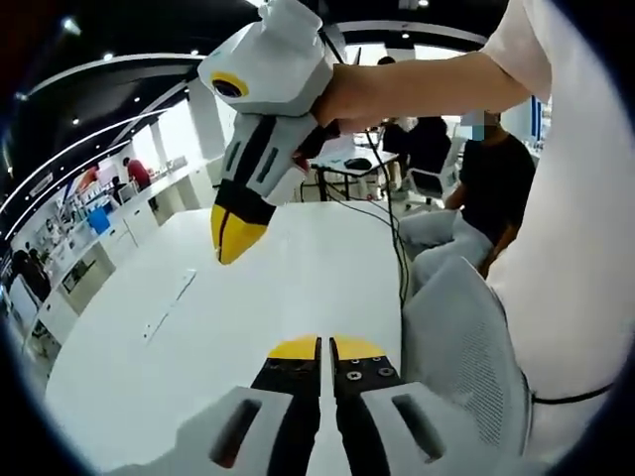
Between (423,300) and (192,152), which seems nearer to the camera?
(423,300)

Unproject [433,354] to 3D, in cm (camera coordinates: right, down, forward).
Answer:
(16.7, 17.6, 25.1)

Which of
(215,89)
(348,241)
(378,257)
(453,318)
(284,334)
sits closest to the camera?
(215,89)

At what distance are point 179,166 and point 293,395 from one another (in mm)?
5160

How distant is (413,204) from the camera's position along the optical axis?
2.224 m

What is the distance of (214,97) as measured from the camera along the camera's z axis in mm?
3114

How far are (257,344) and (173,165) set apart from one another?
16.614 feet

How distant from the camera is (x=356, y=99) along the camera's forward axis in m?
0.135

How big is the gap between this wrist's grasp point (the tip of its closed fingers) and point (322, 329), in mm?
283

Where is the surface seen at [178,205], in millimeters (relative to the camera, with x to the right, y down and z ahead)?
(-2411, -541, 2869)

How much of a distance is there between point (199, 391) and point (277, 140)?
1.413ft

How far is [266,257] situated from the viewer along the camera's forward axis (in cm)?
59.2

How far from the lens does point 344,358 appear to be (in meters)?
0.081

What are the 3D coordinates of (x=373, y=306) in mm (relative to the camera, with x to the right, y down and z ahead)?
(103, 140, 405)

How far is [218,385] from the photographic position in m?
0.282

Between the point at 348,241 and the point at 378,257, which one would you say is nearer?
the point at 378,257

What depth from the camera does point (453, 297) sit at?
26.7 cm

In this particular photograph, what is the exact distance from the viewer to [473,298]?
229mm

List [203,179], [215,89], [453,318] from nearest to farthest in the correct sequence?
[215,89], [453,318], [203,179]

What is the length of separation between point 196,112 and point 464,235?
16.300ft

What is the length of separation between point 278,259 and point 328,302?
216 millimetres

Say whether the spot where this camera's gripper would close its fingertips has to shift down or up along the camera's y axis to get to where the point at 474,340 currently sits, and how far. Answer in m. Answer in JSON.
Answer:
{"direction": "down", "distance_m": 0.080}

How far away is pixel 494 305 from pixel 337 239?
18.44 inches

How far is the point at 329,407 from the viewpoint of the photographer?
24.9cm

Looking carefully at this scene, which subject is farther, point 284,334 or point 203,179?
point 203,179

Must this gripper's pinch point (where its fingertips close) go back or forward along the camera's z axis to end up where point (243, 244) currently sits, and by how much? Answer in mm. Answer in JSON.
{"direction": "forward", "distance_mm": 26}

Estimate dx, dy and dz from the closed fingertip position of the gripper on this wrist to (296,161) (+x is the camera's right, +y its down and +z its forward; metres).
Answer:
(-0.017, -0.108, 0.025)
